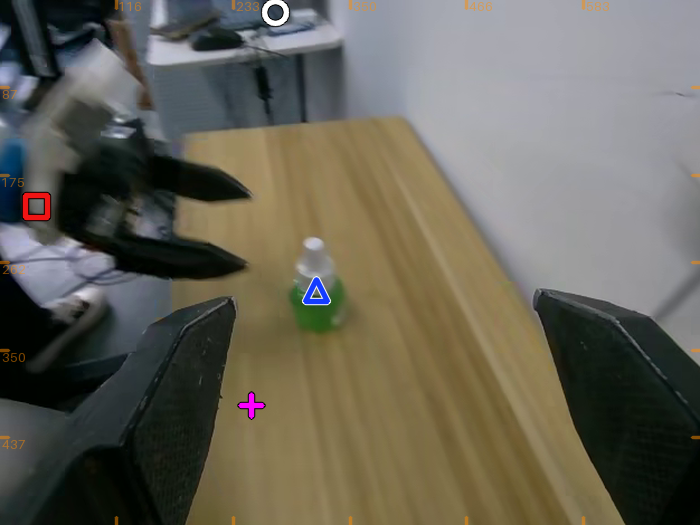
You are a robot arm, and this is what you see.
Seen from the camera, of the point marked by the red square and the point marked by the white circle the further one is the point marked by the white circle.
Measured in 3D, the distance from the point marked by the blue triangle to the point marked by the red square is 178 mm.
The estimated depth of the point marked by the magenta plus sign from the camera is 302 mm.
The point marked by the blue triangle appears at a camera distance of 323 mm.
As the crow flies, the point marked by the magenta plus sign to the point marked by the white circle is 976 mm.
